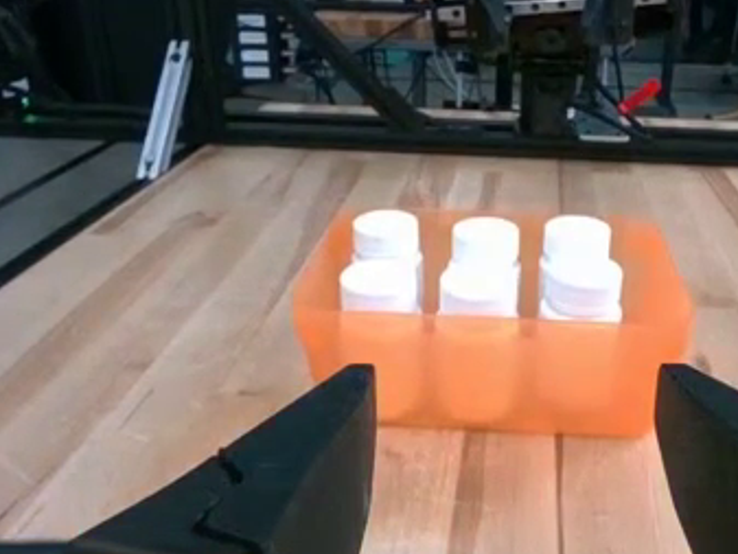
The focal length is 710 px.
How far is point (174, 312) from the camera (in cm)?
44.1
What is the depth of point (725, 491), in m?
0.084
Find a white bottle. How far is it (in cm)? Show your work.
Location: (572, 233)
Edge pixels: (542, 255), (608, 259)
Span in pixels = √((608 - 542)² + (259 - 255)²) = 66 px
Real span ≈ 3.2 cm
Distance = focal length · real span / span in pixels = 710 · 3.2 / 66 = 34.4 cm
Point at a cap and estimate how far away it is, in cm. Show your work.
Location: (384, 228)
Edge pixels: (353, 235), (417, 235)
Span in pixels = 417 - 353 = 64 px
Real span ≈ 3.1 cm
Distance = focal length · real span / span in pixels = 710 · 3.1 / 64 = 34.4 cm
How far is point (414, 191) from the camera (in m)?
0.642
